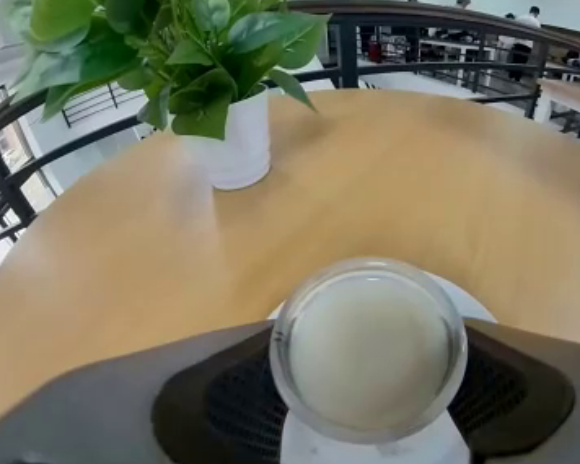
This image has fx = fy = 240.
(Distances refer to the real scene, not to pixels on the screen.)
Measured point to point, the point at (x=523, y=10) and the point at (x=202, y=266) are 6951 millimeters apart.
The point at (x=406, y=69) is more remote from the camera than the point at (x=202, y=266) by 524 millimeters.
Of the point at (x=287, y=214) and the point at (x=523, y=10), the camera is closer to the point at (x=287, y=214).
